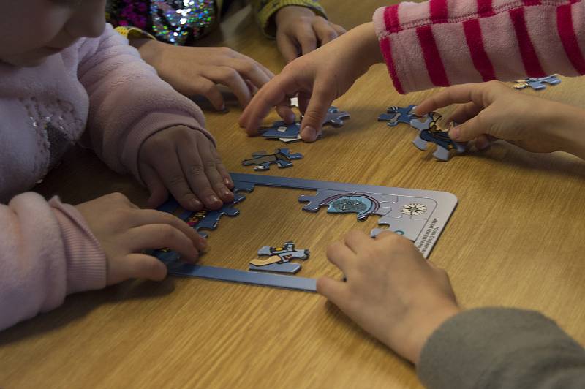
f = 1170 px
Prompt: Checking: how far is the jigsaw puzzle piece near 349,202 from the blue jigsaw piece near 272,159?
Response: 107mm

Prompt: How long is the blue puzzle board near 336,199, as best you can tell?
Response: 229mm

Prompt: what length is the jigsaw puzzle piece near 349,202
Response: 75mm

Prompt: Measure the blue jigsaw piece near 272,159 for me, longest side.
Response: 50mm

